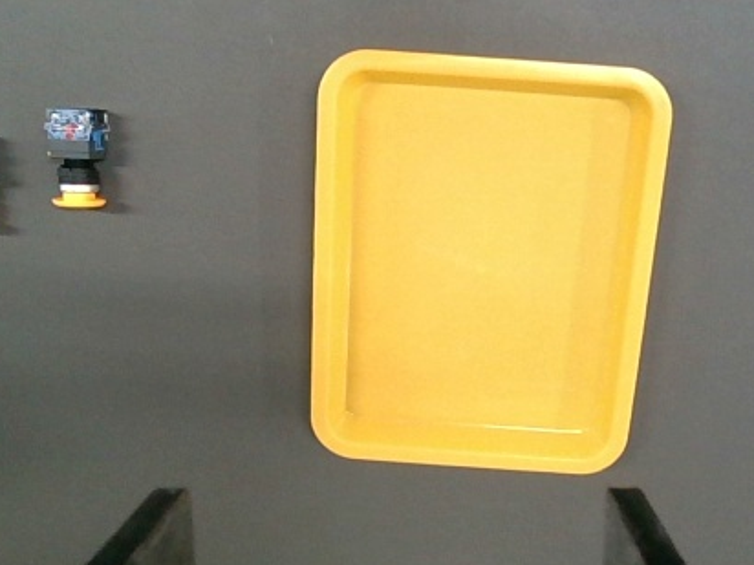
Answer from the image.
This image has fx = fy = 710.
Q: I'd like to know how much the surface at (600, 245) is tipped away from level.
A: around 1 deg
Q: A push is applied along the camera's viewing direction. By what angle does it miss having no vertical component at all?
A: around 74 deg
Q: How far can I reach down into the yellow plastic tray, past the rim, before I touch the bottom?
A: around 26 millimetres
